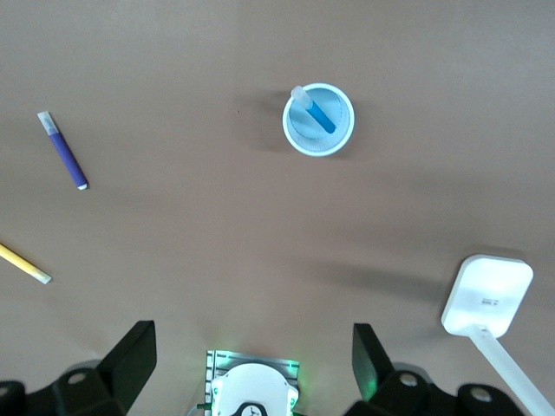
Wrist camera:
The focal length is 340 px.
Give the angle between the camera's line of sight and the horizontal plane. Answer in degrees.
Approximately 68 deg.
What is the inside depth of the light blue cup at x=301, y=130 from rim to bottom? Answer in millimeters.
Approximately 93 millimeters.
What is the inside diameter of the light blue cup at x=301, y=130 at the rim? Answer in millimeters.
Approximately 81 millimeters.
